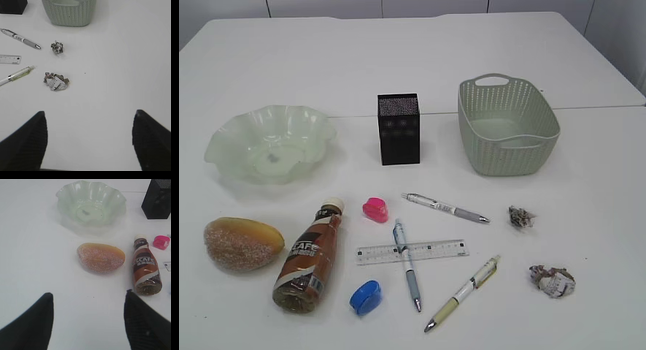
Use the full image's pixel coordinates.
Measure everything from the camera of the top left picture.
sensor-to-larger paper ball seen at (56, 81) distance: 15.2 inches
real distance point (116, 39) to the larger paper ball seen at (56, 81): 8.6 inches
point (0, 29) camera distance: 20.1 inches
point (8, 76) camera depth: 16.1 inches
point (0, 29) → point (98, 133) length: 16.0 inches
